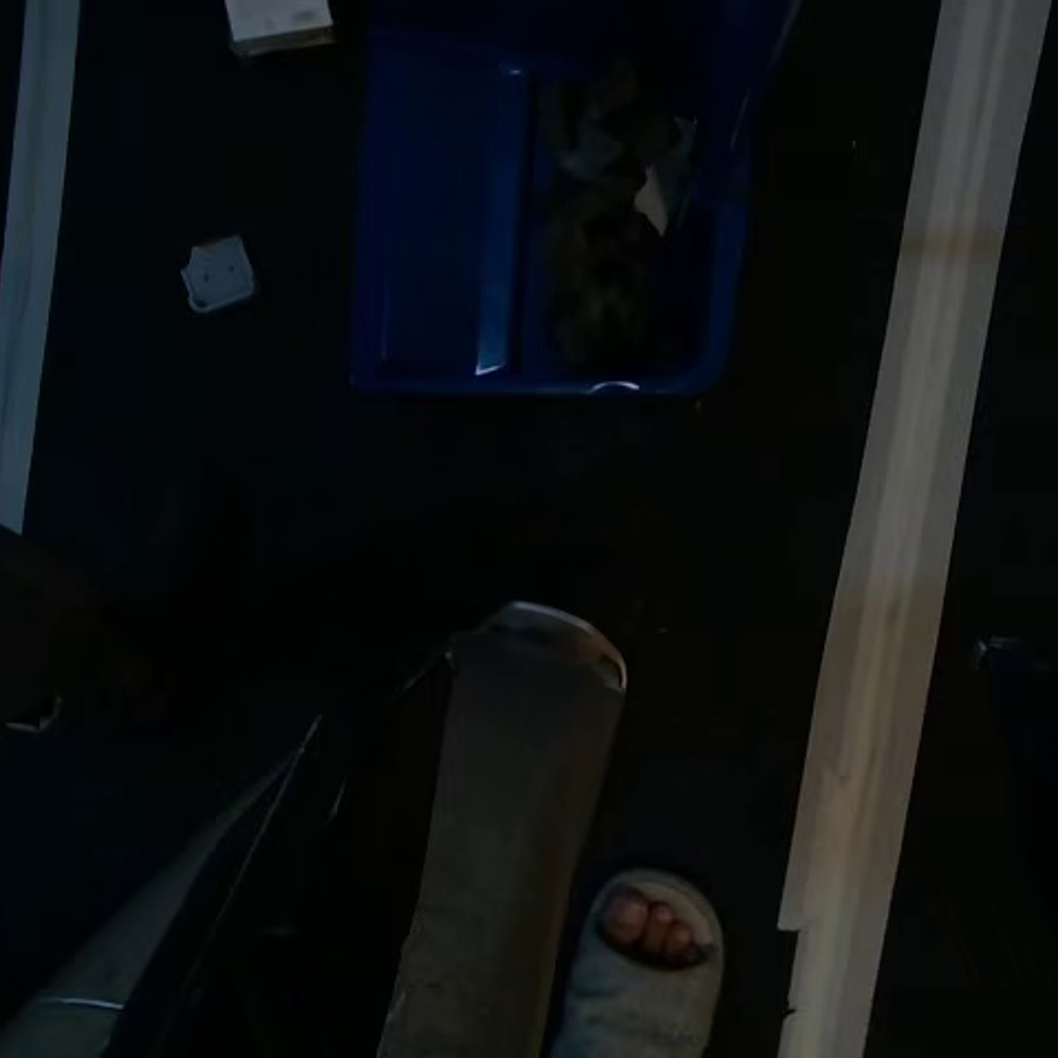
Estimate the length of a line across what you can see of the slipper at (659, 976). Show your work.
Physical size ≈ 9.9 cm
Edges: (576, 957), (718, 991)
Size in pixels = √((718 - 576)² + (991 - 957)²) = 146 px
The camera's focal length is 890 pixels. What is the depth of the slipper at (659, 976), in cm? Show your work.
Depth = focal length × physical size / size in pixels = 890 × 9.9 / 146 = 60.3 cm
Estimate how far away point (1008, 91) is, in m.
0.57
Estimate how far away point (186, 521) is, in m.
0.59
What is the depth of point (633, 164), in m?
0.52
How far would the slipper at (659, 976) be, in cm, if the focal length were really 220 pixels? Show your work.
Depth = focal length × physical size / size in pixels = 220 × 9.9 / 146 = 14.9 cm
